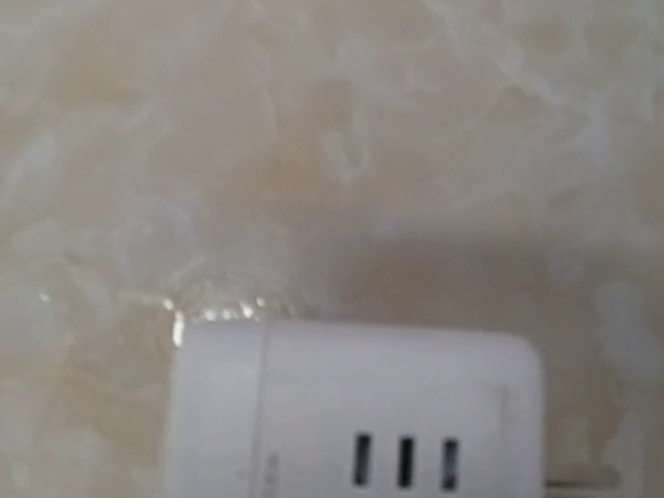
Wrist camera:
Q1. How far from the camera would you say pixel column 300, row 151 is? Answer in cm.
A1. 18 cm

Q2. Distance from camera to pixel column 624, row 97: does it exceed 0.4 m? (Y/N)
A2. N

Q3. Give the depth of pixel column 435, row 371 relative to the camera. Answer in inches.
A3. 4 in

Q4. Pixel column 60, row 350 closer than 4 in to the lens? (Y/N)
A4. N

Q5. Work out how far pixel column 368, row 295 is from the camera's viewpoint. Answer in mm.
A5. 173 mm

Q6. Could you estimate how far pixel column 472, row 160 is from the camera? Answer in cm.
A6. 18 cm

